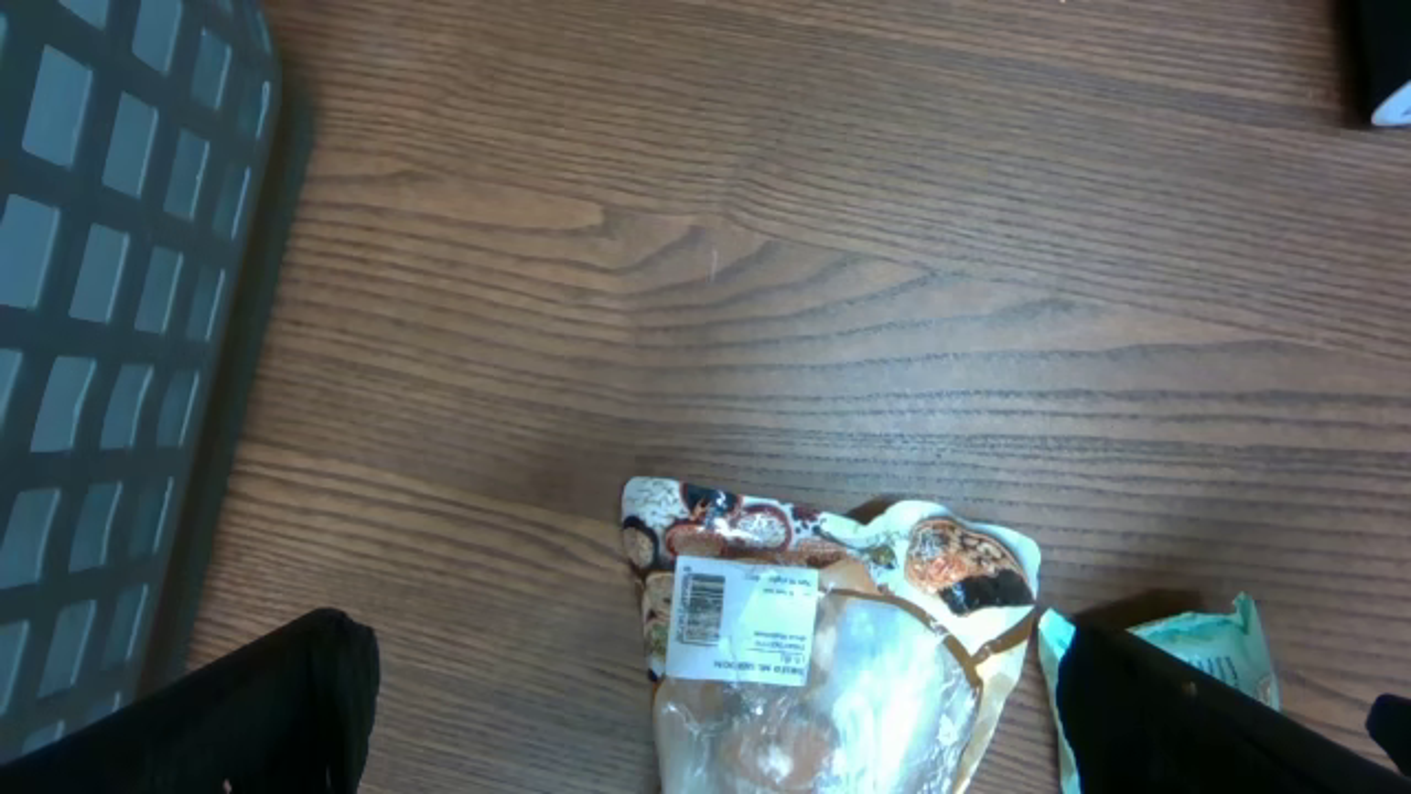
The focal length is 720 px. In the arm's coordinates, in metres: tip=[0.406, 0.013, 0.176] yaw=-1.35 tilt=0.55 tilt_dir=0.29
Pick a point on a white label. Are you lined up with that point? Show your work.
White label: pixel (741, 605)
Where the gripper would land: (723, 536)
Gap right in the picture ≈ 0.006 m
Gap up in the picture ≈ -0.022 m
Picture right, in the arm's axes = (cos(yaw), sin(yaw)) = (cos(-1.35), sin(-1.35)) = (0.219, -0.976)
Picture up, in the arm's axes = (-sin(yaw), cos(yaw)) = (0.976, 0.219)
Move = gap right · picture right + gap up · picture up = 0.006 · (0.219, -0.976) + (-0.022) · (0.976, 0.219) = (-0.020, -0.011) m
New position = tip + move = (0.406, 0.013) + (-0.020, -0.011) = (0.386, 0.002) m
Distance to move = √((-0.020)² + (-0.011)²) = 0.023 m
Lined up (within 0.02 m)? 0.023 ≥ 0.02, so no
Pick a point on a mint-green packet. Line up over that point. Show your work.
Mint-green packet: pixel (1218, 642)
Where the gripper would land: (723, 536)
Gap right in the picture ≈ 0.165 m
Gap up in the picture ≈ -0.032 m
Picture right, in the arm's axes = (cos(yaw), sin(yaw)) = (cos(-1.35), sin(-1.35)) = (0.219, -0.976)
Picture up, in the arm's axes = (-sin(yaw), cos(yaw)) = (0.976, 0.219)
Move = gap right · picture right + gap up · picture up = 0.165 · (0.219, -0.976) + (-0.032) · (0.976, 0.219) = (0.005, -0.168) m
New position = tip + move = (0.406, 0.013) + (0.005, -0.168) = (0.411, -0.155) m
Distance to move = √(0.005² + (-0.168)²) = 0.168 m
Lined up to begin with (within 0.02 m)? 0.168 ≥ 0.02, so no
